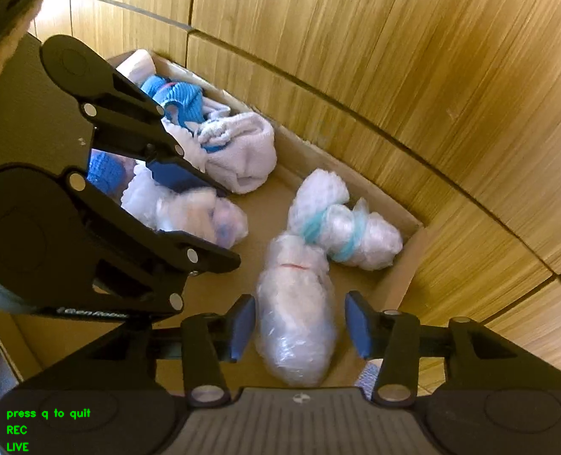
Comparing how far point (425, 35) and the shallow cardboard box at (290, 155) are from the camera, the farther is the shallow cardboard box at (290, 155).
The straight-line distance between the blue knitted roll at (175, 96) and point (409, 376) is 217 mm.
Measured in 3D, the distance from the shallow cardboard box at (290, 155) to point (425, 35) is 127 mm.
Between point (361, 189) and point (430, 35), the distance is 109 mm.
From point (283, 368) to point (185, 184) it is 101 mm.
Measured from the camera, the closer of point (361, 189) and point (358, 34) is point (358, 34).
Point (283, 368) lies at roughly 120 mm from the camera.
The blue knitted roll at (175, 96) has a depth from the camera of 203 mm.
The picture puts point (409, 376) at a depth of 60 mm.
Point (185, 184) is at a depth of 158 mm.
